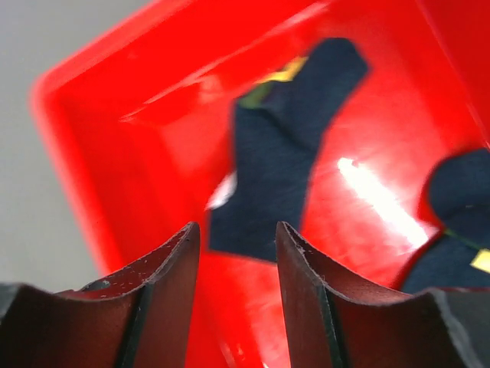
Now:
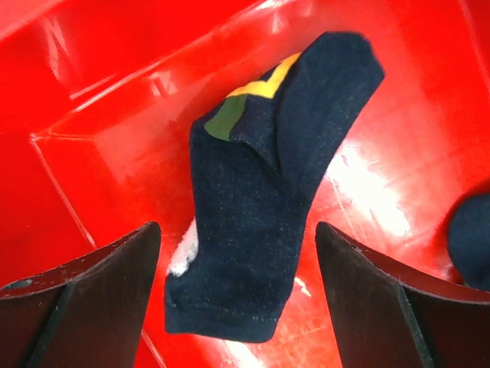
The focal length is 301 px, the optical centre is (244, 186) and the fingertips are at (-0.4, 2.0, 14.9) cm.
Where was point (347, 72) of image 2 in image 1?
[339, 64]
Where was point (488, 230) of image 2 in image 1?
[458, 183]
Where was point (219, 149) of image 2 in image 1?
[250, 118]
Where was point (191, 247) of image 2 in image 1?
[229, 188]
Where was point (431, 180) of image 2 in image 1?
[413, 147]
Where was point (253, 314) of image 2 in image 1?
[269, 241]
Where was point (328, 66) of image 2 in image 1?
[326, 60]
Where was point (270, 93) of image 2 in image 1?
[286, 79]
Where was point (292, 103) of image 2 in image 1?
[300, 84]
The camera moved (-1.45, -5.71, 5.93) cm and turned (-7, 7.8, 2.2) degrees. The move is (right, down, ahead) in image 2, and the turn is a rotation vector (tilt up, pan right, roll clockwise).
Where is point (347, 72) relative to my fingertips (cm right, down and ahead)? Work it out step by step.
Match in image 1: (339, 64)
Lens distortion: small
Corrected for the turn = (339, 64) rotated by (7, -7.8, -2.2) degrees = (294, 21)
Shift in x = 294 − 347 = -53 px
Pixels from centre = 294 − 244 = 50 px
Depth = (focal length × move right − pixels from centre × move ahead) ÷ shift = (301 × (-1.45) − 50 × 5.93) ÷ (-53) = (-436.45 − 296.5) ÷ (-53) = -732.95 ÷ (-53) = 13.8 cm
Right of the camera = (x − centre x) × depth ÷ focal length = (347 − 244) × 13.8 ÷ 301 = 4.7 cm
Down from the camera = (y − centre y) × depth ÷ focal length = (72 − 186) × 13.8 ÷ 301 = -5.2 cm
From the fingertips = (right, down, depth) − fingertips = (4.7, -5.2, 13.8) − (-0.4, 2.0, 14.9) = (5.1, -7.2, -1.1) cm
Between the fingers? no
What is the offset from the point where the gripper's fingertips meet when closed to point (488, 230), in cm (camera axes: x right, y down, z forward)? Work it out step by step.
Match in image 1: (458, 183)
Lens distortion: small
Corrected for the turn = (458, 183) rotated by (7, -7.8, -2.2) degrees = (402, 141)
Shift in y = 141 − 230 = -89 px
Pixels from centre = 141 − 186 = -45 px
Depth = (focal length × move down − pixels from centre × move ahead) ÷ shift = (301 × (-5.71) − (-45) × 5.93) ÷ (-89) = (-1718.71 − (-266.85)) ÷ (-89) = -1451.86 ÷ (-89) = 16.3 cm
Right of the camera ≈ 13.4 cm
Down from the camera ≈ 2.4 cm
From the fingertips = (right, down, depth) − fingertips = (13.4, 2.4, 16.3) − (-0.4, 2.0, 14.9) = (13.8, 0.4, 1.4) cm
Between the fingers? no
